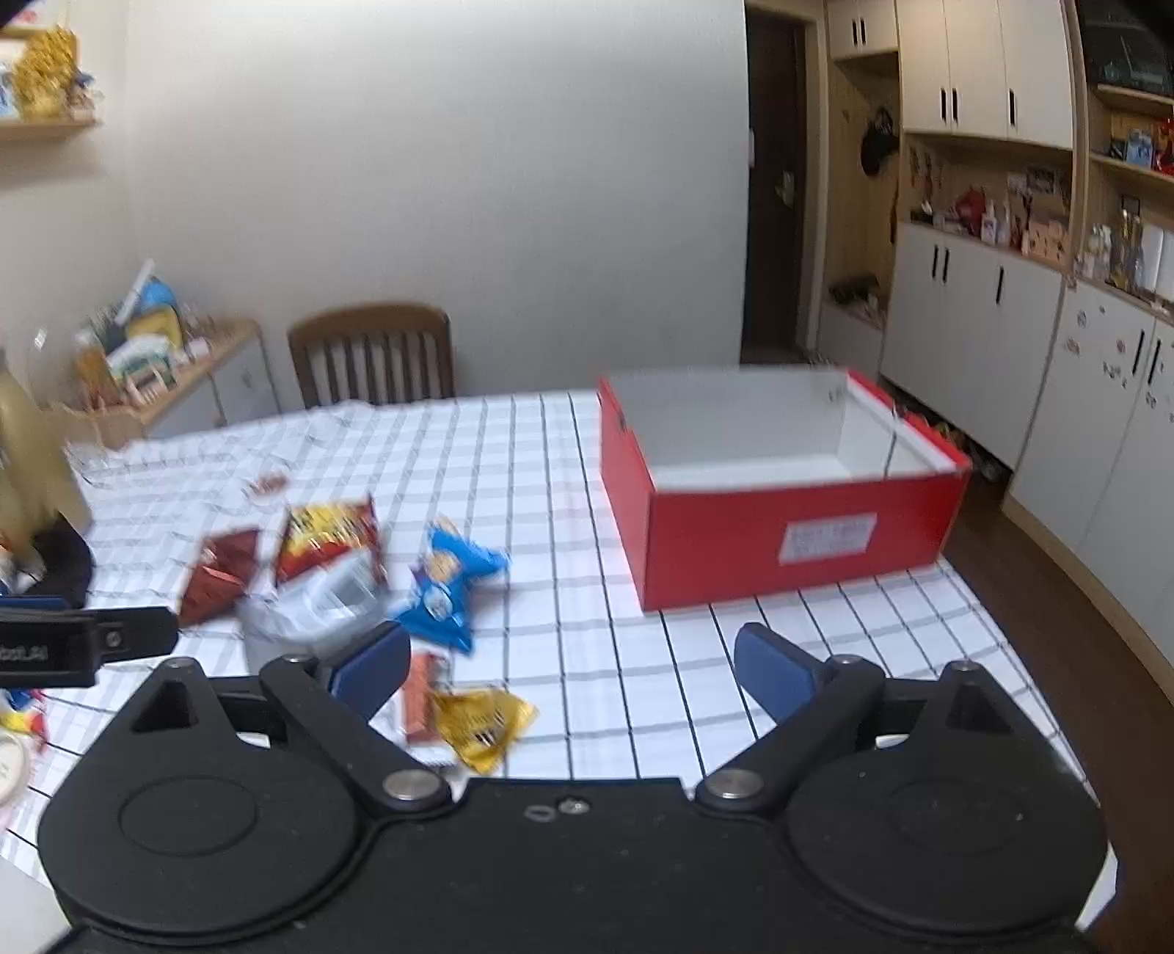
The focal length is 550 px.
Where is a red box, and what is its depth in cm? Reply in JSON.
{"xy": [808, 514], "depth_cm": 34.8}
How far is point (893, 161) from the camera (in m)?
2.139
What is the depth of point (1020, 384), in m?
1.473
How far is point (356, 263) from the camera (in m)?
1.146
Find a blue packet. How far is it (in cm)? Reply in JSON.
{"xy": [438, 617], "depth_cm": 36.1}
